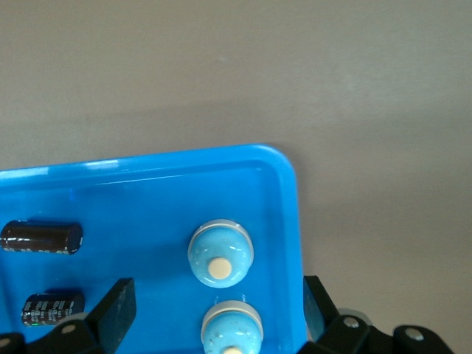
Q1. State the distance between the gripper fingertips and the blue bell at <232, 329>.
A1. 138 millimetres

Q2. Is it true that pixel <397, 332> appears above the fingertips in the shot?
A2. no

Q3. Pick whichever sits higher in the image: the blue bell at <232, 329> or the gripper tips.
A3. the gripper tips

